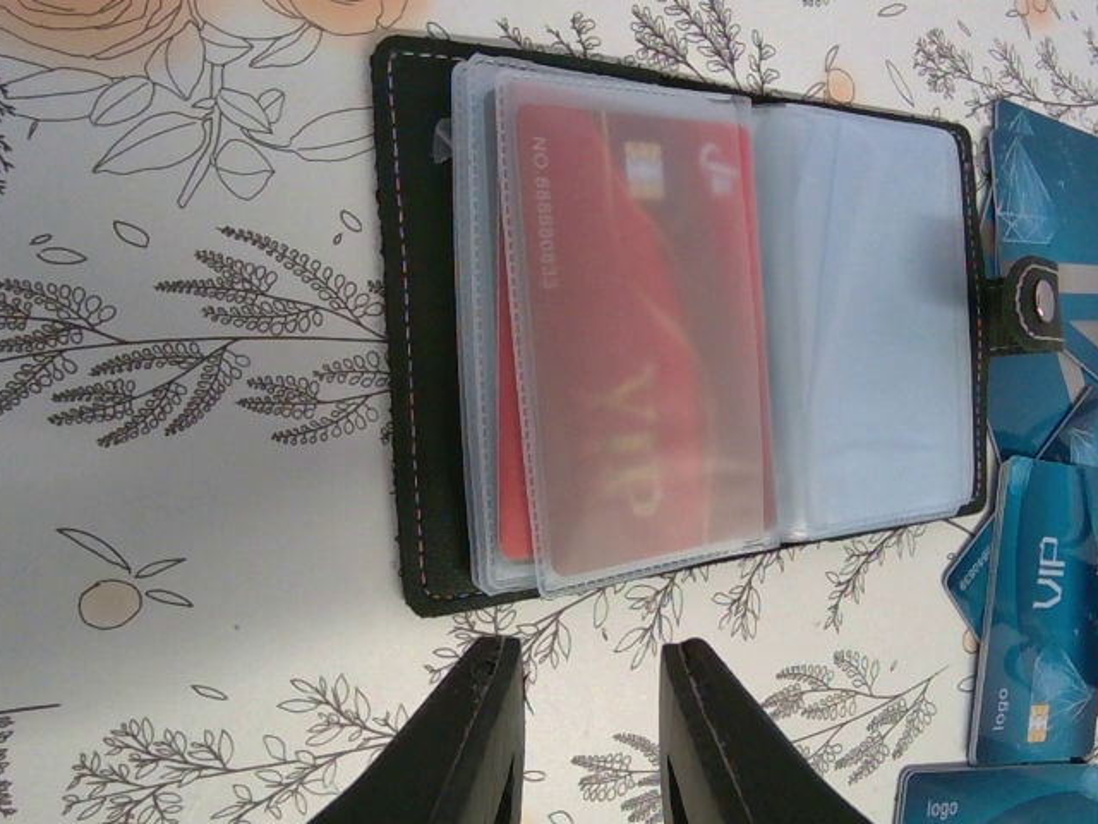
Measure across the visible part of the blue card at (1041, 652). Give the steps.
Actual size ≈ 8.7 cm
Opposite edges: (1029, 763), (1063, 465)
Size in the image = √((1063 − 1029)² + (763 − 465)²) = 300 px
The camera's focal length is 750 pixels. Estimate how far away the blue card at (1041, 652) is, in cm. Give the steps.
Distance from the camera = focal length × actual size ÷ size in the image = 750 × 8.7 ÷ 300 = 21.7 cm
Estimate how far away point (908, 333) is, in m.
0.178
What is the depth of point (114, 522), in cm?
11.6
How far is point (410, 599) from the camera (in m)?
0.135
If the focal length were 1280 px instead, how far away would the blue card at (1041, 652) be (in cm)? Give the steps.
Distance from the camera = focal length × actual size ÷ size in the image = 1280 × 8.7 ÷ 300 = 37.1 cm
